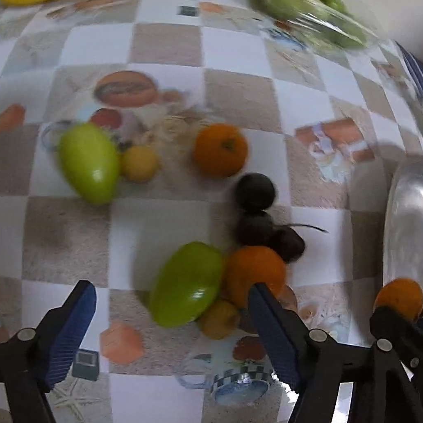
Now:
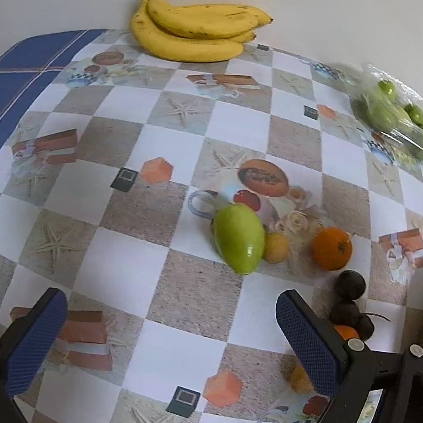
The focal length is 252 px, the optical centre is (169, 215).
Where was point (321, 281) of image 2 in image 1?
[218, 193]
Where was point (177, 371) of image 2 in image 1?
hidden
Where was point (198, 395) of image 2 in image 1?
[97, 354]
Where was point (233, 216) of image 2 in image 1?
[71, 139]
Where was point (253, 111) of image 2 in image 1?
[114, 25]
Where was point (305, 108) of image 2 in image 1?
[182, 8]
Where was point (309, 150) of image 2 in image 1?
[186, 48]
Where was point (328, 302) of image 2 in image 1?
[231, 217]
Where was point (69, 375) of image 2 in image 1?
out of view
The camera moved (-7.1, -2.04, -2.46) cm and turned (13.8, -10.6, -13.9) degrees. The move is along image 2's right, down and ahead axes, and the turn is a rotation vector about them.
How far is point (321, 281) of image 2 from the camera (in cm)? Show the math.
Match in image 1: (218, 193)
Lens distortion: too large to triangulate
Depth ≈ 18.8 cm
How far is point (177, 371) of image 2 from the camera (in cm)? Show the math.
Match in image 1: hidden, so can't triangulate
Depth ≈ 16.6 cm
